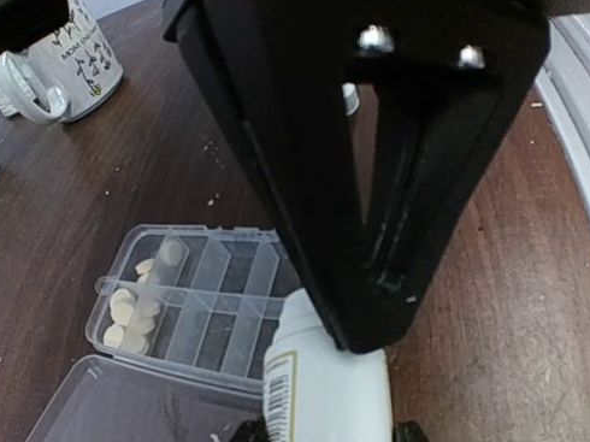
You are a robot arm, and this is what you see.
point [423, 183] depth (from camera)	7.9 centimeters
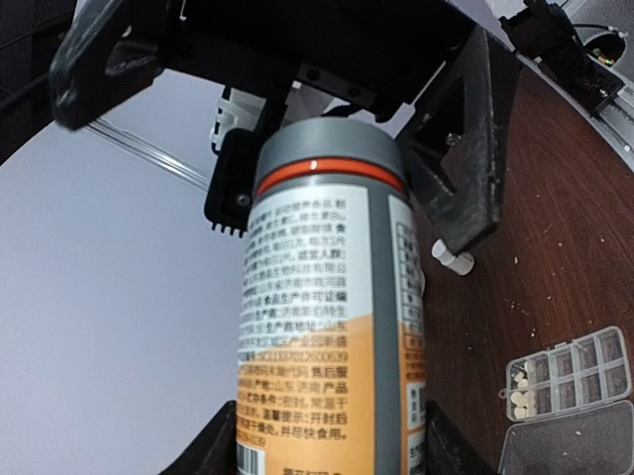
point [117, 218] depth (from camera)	71.0 centimeters
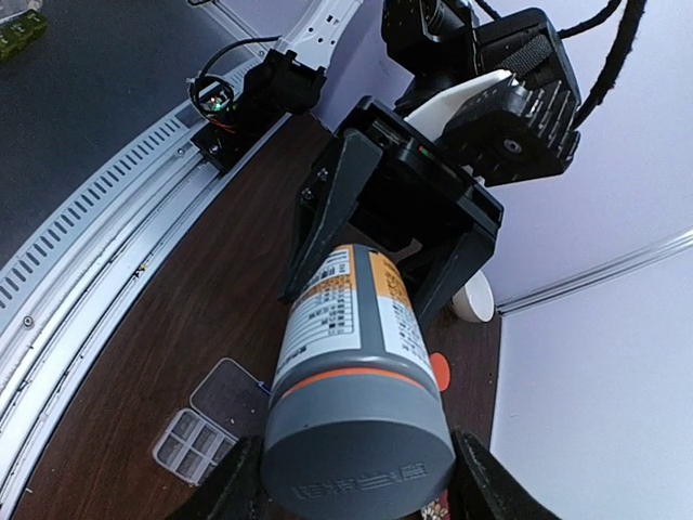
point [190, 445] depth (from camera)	30.8 centimeters
